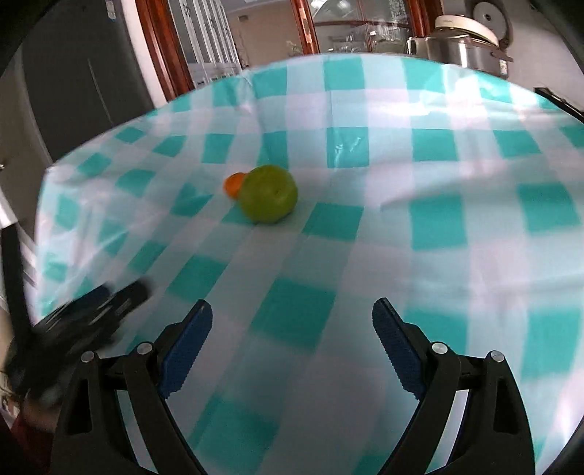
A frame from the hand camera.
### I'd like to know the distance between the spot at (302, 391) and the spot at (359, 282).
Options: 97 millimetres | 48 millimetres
97 millimetres

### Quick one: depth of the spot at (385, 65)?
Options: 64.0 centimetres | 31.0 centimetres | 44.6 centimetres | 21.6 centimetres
21.6 centimetres

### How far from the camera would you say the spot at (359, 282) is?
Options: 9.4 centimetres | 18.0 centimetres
18.0 centimetres

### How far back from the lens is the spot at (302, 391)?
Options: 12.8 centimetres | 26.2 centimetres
12.8 centimetres

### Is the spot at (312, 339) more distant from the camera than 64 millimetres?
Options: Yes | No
Yes

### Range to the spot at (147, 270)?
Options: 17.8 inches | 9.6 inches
9.6 inches

